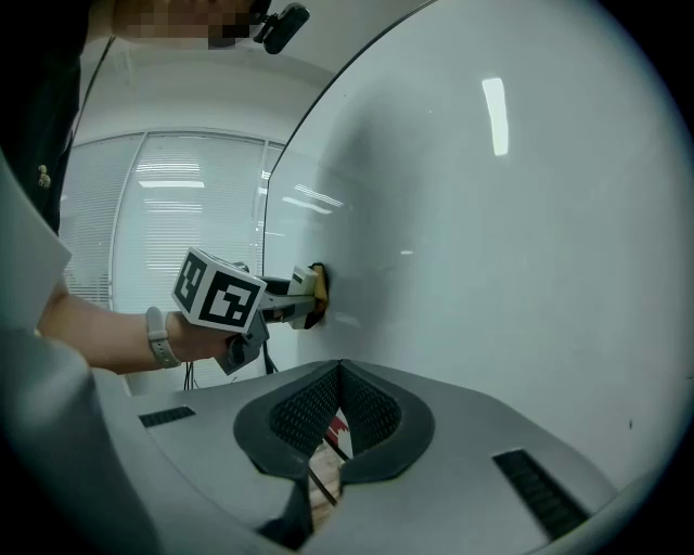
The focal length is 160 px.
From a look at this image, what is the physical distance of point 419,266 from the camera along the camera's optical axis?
5.98 inches

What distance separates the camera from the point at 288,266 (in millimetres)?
442

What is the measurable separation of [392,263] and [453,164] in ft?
0.388

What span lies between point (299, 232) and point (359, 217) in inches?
8.29

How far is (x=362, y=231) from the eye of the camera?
212 millimetres

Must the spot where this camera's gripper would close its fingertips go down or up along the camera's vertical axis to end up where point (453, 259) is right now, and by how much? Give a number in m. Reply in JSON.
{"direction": "up", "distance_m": 0.068}

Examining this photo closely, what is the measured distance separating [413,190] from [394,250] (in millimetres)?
68

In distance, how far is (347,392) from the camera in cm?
8.7

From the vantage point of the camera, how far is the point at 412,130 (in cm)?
14.2

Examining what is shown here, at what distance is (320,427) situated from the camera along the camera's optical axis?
75 millimetres

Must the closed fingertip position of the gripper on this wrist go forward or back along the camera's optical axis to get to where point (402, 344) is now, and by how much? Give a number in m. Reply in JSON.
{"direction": "forward", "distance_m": 0.060}

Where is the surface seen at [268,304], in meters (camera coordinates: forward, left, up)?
(0.217, 0.110, -0.038)

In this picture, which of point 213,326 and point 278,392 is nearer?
point 278,392

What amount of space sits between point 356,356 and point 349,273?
12.2 cm

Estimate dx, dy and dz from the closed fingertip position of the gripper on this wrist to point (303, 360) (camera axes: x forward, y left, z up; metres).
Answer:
(0.275, 0.103, -0.158)

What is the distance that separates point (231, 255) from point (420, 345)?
1254 mm

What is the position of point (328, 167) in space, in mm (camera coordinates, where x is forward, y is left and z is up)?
(279, 35, 212)

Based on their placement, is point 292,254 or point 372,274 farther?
point 292,254

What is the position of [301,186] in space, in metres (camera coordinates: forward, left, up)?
(0.377, 0.113, 0.230)

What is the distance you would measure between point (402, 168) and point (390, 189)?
2.7 centimetres

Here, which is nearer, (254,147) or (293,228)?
(293,228)

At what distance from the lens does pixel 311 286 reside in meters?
0.275

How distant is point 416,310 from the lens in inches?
6.08

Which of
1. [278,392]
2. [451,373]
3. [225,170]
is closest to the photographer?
[278,392]

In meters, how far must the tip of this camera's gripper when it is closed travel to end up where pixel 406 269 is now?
0.109

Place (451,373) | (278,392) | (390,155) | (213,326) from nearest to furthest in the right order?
(278,392), (451,373), (213,326), (390,155)

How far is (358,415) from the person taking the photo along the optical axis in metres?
0.076
